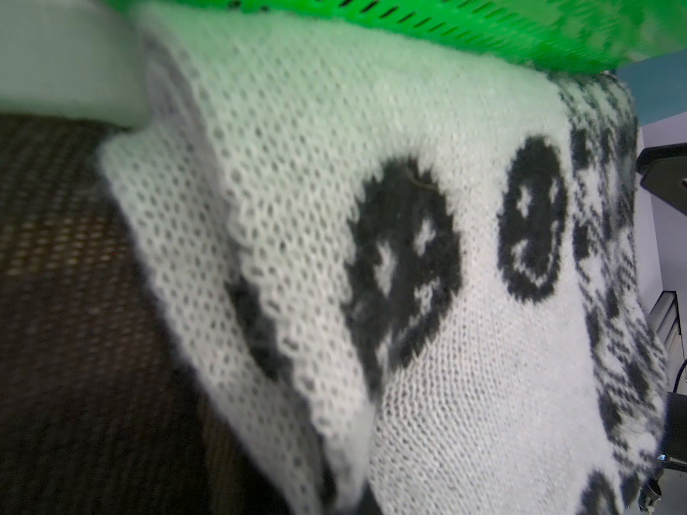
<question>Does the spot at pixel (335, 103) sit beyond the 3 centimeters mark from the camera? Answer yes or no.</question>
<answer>Yes.</answer>
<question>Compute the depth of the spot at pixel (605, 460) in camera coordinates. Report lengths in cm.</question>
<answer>Approximately 18.0 centimeters.</answer>
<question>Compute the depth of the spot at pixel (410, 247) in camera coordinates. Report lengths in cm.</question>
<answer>Approximately 8.4 centimeters.</answer>
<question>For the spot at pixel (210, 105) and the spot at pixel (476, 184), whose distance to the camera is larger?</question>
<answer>The spot at pixel (476, 184).</answer>
